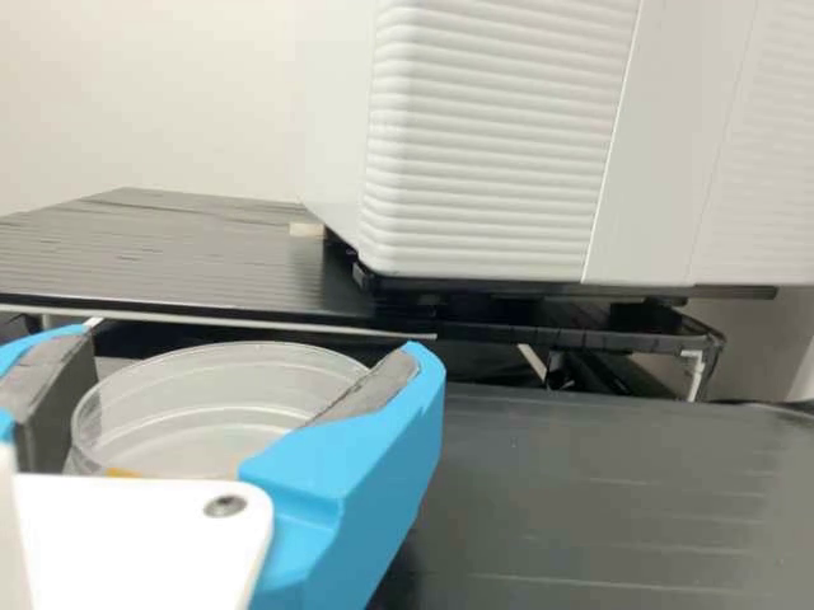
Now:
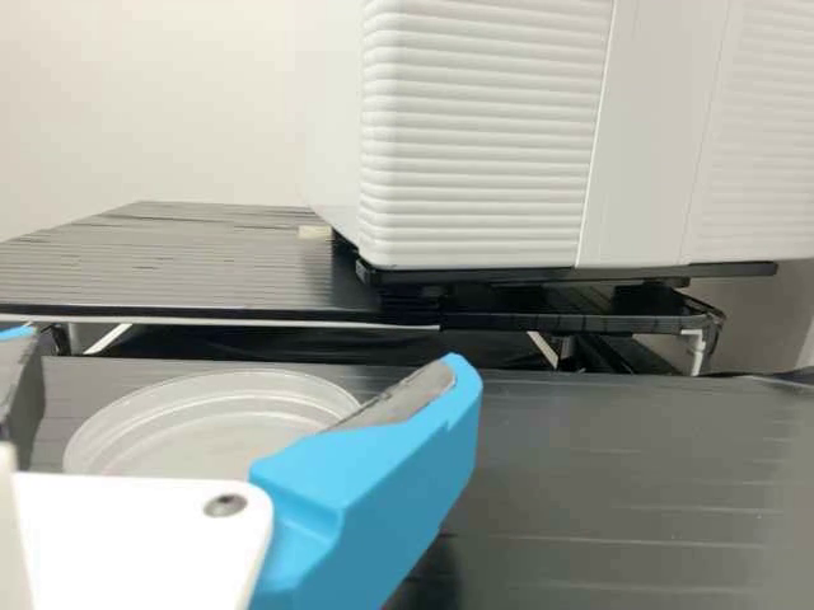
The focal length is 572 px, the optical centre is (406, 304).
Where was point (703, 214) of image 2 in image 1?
[713, 234]
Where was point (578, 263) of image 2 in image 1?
[584, 278]
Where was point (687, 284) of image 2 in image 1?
[685, 302]
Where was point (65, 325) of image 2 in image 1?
[39, 316]
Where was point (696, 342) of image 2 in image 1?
[695, 364]
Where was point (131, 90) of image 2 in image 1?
[122, 74]
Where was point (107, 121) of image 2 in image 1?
[95, 104]
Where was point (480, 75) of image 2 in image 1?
[496, 78]
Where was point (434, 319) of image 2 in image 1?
[430, 328]
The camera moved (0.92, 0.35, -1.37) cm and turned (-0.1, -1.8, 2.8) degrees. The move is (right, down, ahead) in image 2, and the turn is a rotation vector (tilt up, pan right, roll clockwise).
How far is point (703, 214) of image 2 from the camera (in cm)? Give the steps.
In image 1: (713, 234)
Lens distortion: small
With the camera's turn undone = (713, 234) rotated by (0.1, 1.8, -2.8) degrees = (733, 216)
Shift in x = 733 − 703 = 30 px
Pixels from centre = 733 − 406 = 327 px
Depth = (focal length × move right − pixels from centre × move ahead) / shift = (572 × 0.92 − 327 × (-1.37)) / 30 = (526.24 − (-447.99)) / 30 = 974.23 / 30 = 32.5 cm
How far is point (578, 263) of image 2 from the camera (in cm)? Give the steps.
In image 1: (584, 278)
Lens distortion: small
With the camera's turn undone = (584, 278) rotated by (0.1, 1.8, -2.8) degrees = (602, 268)
Shift in x = 602 − 578 = 24 px
Pixels from centre = 602 − 406 = 196 px
Depth = (focal length × move right − pixels from centre × move ahead) / shift = (572 × 0.92 − 196 × (-1.37)) / 24 = (526.24 − (-268.52)) / 24 = 794.76 / 24 = 33.1 cm
